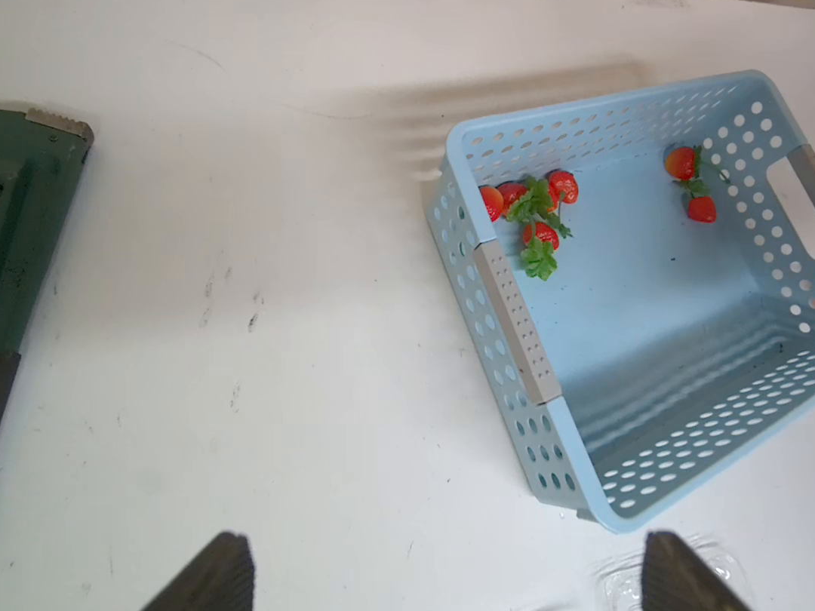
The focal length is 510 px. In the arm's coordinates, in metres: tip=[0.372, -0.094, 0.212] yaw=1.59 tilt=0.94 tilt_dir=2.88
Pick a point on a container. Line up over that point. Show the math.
Container: at (654, 359)
Spot straight below the gripper: (316, 529)
Error right in the image ≈ 0.229 m
Error up in the image ≈ 0.101 m
Image right, in the arm's axes = (cos(yaw), sin(yaw)) = (cos(1.59), sin(1.59)) = (-0.019, 1.000)
Image up, in the arm's axes = (-sin(yaw), cos(yaw)) = (-1.000, -0.019)
Move = error right × image right + error up × image up = 0.229 × (-0.019, 1.000) + 0.101 × (-1.000, -0.019) = (-0.105, 0.227) m
Goal = tip + move = (0.372, -0.094) + (-0.105, 0.227) = (0.267, 0.133) m
Length of the move = √((-0.105)² + 0.227²) = 0.250 m
Lined up already (within 0.02 m)? 0.250 ≥ 0.02, so no
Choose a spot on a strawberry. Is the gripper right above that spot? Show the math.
Strawberry: at (564, 183)
Spot straight below the gripper: (316, 529)
Error right in the image ≈ 0.151 m
Error up in the image ≈ 0.210 m
Image right, in the arm's axes = (cos(yaw), sin(yaw)) = (cos(1.59), sin(1.59)) = (-0.019, 1.000)
Image up, in the arm's axes = (-sin(yaw), cos(yaw)) = (-1.000, -0.019)
Move = error right × image right + error up × image up = 0.151 × (-0.019, 1.000) + 0.210 × (-1.000, -0.019) = (-0.213, 0.147) m
Goal = tip + move = (0.372, -0.094) + (-0.213, 0.147) = (0.159, 0.053) m
Length of the move = √((-0.213)² + 0.147²) = 0.259 m
Lined up (within 0.02 m)? 0.259 ≥ 0.02, so no
